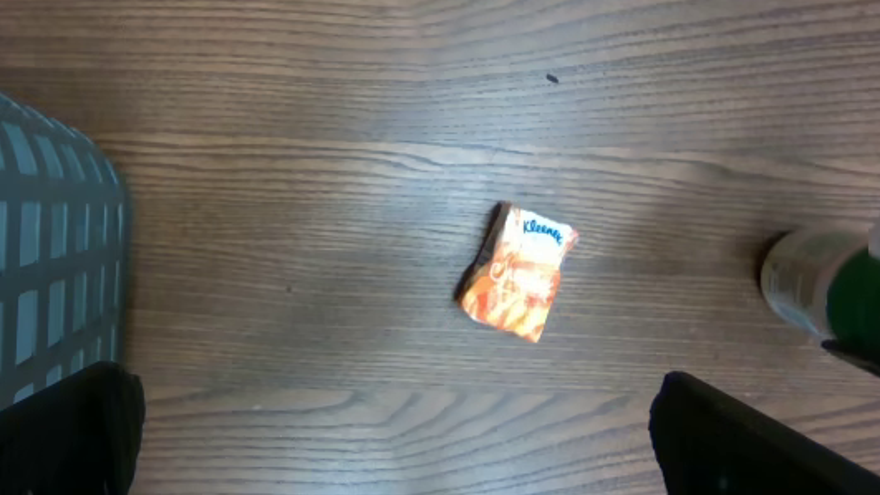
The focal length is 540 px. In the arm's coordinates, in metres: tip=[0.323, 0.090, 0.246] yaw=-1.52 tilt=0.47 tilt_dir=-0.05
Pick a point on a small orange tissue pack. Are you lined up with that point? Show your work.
Small orange tissue pack: pixel (514, 275)
Where the gripper would land: (371, 261)
Offset right in the picture ≈ 0.086 m
Offset up in the picture ≈ -0.005 m
Picture right, in the arm's axes = (cos(yaw), sin(yaw)) = (cos(-1.52), sin(-1.52)) = (0.051, -0.999)
Picture up, in the arm's axes = (-sin(yaw), cos(yaw)) = (0.999, 0.051)
Move = offset right × picture right + offset up × picture up = 0.086 × (0.051, -0.999) + (-0.005) × (0.999, 0.051) = (-0.001, -0.086) m
New position = tip + move = (0.323, 0.090) + (-0.001, -0.086) = (0.322, 0.004) m
Length of the move = √((-0.001)² + (-0.086)²) = 0.086 m
Lined up (within 0.02 m)? 0.086 ≥ 0.02, so no
